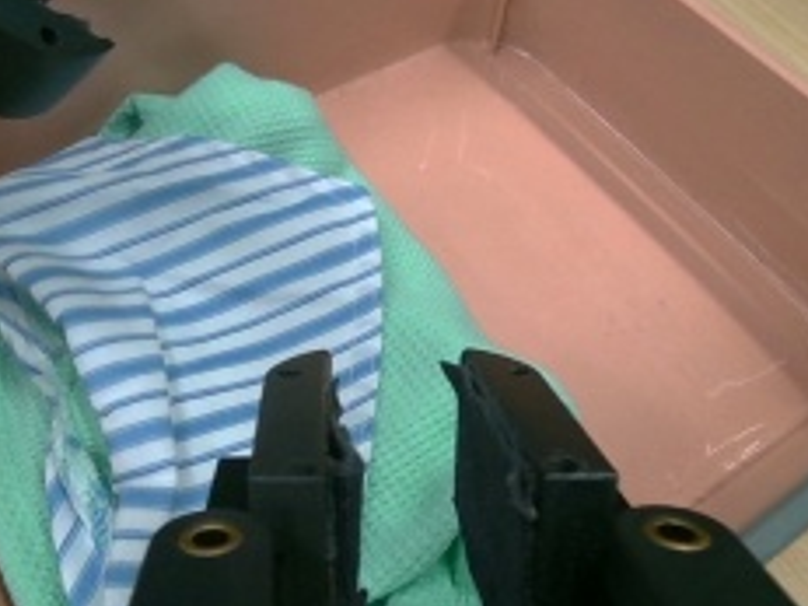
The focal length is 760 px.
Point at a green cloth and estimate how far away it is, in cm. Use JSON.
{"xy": [246, 110], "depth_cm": 20.1}
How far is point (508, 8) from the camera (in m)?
0.27
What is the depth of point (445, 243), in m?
0.23
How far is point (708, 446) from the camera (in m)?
0.20
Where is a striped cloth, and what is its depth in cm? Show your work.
Pixel: (169, 257)
Edge pixels: (48, 399), (379, 287)
Size in pixels = √((379 - 48)² + (399 - 287)²) = 349 px
Actual size ≈ 8.4 cm
Distance = focal length · actual size / size in pixels = 760 · 8.4 / 349 = 18.3 cm
